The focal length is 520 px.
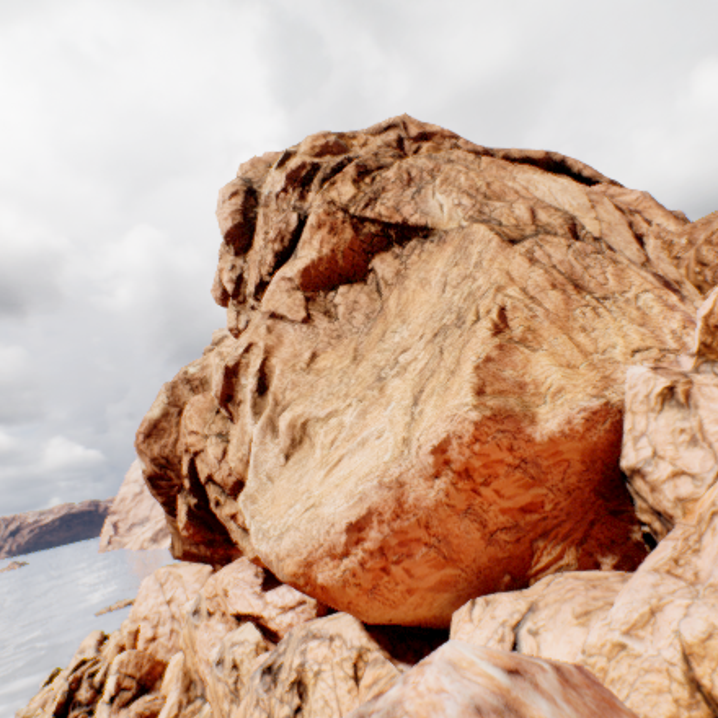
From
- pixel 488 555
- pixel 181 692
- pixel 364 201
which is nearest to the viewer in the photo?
pixel 488 555

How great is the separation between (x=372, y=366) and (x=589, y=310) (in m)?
7.75

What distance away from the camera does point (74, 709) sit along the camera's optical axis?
44529mm

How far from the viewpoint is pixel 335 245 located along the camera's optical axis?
74.7 feet

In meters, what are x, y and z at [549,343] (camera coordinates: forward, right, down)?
(16.87, 6.12, -0.56)

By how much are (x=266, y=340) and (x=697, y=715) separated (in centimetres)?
1699

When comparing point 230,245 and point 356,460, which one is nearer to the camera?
point 356,460

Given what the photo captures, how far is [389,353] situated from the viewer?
18.9 metres

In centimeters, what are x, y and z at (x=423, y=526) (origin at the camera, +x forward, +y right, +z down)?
(1477, 177, 455)

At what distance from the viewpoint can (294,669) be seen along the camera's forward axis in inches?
652

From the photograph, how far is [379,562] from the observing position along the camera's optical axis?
47.3 feet

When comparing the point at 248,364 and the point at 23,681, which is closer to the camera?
the point at 248,364

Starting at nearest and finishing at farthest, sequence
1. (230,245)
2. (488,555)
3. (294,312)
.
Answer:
(488,555), (294,312), (230,245)

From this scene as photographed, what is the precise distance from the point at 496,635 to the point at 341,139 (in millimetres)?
23974

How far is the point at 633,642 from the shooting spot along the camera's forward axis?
9462 millimetres

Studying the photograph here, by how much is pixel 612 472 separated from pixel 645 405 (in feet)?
7.33

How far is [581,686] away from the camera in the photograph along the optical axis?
19.4 feet

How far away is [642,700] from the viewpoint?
8.75m

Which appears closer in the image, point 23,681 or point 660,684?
point 660,684

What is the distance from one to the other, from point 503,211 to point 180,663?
41.8 metres

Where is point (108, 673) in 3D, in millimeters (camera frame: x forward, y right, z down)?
(46362, -21412, 26589)

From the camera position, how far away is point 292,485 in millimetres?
16543

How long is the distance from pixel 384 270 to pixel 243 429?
353 inches
